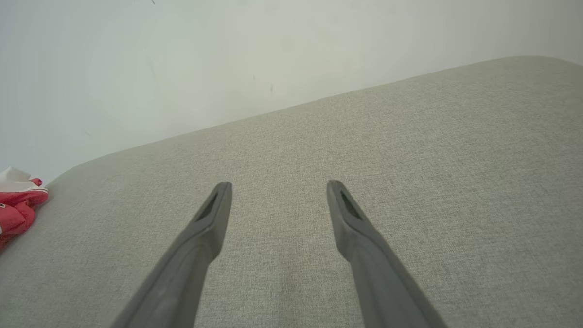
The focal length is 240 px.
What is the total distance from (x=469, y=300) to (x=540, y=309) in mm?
36

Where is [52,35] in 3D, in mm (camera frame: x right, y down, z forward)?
(-578, -313, 562)

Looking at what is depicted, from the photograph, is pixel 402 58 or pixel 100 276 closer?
pixel 100 276

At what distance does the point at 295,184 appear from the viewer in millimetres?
244

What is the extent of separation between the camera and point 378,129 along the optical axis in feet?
0.936

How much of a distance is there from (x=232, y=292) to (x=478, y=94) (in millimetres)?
352

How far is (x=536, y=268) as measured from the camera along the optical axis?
136 millimetres

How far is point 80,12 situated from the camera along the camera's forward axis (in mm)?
535

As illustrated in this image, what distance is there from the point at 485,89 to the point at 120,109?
0.791m

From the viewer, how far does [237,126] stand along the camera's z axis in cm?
42.9

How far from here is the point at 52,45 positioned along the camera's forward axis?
574mm

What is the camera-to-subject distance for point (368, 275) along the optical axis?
0.068 m

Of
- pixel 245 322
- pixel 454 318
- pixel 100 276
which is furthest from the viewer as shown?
pixel 100 276

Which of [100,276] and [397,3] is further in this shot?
[397,3]

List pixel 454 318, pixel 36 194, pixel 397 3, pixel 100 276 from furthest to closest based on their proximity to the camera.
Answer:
pixel 397 3 → pixel 36 194 → pixel 100 276 → pixel 454 318

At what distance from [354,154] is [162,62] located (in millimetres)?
546

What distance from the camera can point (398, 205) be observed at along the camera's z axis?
19.4 cm

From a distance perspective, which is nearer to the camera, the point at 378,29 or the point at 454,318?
the point at 454,318

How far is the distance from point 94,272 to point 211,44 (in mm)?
500

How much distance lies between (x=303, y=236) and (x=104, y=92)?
0.709 m

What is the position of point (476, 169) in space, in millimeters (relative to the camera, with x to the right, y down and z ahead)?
(157, 5, 202)

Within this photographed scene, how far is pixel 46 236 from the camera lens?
307 millimetres

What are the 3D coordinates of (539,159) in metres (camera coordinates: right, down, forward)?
(0.205, -0.004, 0.193)
